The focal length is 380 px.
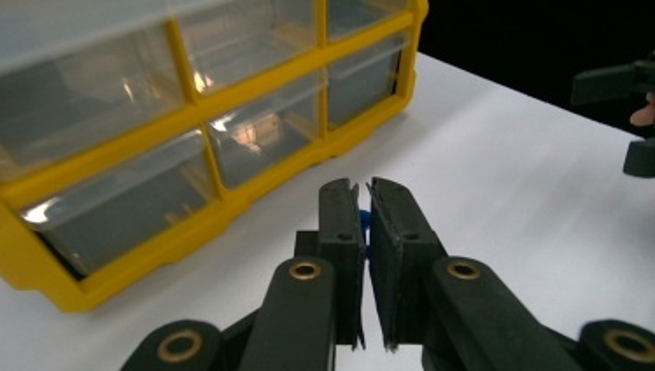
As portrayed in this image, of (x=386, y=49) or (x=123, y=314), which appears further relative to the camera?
(x=386, y=49)

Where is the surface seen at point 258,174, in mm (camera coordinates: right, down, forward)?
(-63, -10, 345)

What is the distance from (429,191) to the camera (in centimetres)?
36.7

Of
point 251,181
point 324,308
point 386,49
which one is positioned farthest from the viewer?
point 386,49

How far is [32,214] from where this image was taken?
210 millimetres

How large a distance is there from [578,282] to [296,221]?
231 millimetres

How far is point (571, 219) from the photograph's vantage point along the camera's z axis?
0.341 meters

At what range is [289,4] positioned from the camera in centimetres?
27.6

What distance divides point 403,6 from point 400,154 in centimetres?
14.5

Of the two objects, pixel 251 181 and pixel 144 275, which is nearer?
pixel 144 275

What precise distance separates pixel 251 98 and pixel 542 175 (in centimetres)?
29.3

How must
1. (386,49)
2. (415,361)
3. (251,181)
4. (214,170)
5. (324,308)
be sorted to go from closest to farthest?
(324,308)
(415,361)
(214,170)
(251,181)
(386,49)

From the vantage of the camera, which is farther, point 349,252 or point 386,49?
point 386,49

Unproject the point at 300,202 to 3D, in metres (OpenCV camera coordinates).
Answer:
(-0.026, 0.016, 0.356)

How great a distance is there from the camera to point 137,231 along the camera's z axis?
28.0 centimetres

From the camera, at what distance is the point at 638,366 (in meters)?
0.053

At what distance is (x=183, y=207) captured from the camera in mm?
300

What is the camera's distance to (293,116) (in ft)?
1.120

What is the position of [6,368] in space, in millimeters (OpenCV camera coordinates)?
(-215, 122, 247)

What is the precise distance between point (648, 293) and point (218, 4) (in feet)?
1.217

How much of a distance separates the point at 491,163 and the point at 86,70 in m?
0.358

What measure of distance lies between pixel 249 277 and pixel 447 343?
24.7cm

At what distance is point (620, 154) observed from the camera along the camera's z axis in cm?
40.2
